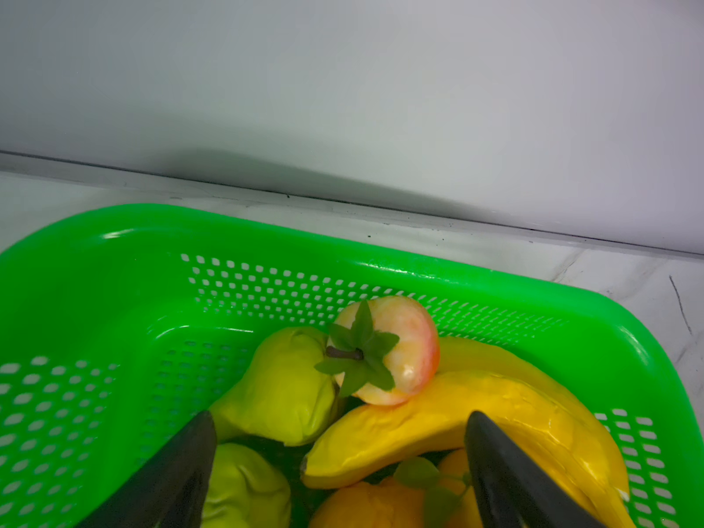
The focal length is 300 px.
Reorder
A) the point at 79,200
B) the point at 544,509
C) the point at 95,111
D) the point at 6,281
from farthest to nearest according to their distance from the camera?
the point at 79,200, the point at 95,111, the point at 6,281, the point at 544,509

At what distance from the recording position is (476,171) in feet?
0.833

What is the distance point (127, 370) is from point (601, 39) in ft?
1.055

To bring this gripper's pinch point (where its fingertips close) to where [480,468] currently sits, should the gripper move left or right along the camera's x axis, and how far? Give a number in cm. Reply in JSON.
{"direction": "right", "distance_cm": 4.1}

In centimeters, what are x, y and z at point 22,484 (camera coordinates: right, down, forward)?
(-14.5, 9.1, 12.7)

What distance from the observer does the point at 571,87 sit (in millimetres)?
187

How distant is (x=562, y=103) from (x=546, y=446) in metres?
0.203

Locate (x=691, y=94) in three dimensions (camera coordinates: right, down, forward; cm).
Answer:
(21.9, -10.2, 19.6)

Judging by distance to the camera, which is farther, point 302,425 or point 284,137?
point 284,137

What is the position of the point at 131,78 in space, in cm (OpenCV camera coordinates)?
(-12.9, -10.1, 16.8)

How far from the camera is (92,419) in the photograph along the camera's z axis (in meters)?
0.158

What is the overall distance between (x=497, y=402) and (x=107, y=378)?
0.751 ft

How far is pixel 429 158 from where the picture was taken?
23.7 cm

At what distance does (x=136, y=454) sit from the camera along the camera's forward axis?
0.170 m

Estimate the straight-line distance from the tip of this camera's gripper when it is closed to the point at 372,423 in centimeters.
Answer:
7.0

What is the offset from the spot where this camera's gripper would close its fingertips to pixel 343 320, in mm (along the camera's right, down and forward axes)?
(-1, -22, 64)

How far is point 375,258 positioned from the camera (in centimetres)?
16.0

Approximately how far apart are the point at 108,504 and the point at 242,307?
13.0 cm

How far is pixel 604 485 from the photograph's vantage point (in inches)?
6.85

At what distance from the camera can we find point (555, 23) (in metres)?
0.153

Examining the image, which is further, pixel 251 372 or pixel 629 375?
pixel 629 375

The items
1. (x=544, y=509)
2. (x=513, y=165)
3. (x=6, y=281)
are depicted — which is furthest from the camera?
(x=513, y=165)

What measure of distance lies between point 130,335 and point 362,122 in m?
0.193

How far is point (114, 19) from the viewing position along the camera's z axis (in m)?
0.141

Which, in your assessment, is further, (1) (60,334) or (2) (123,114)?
(2) (123,114)

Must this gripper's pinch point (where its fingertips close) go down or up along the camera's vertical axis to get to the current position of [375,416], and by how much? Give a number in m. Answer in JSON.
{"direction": "down", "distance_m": 0.026}

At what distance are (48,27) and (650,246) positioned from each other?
0.628m
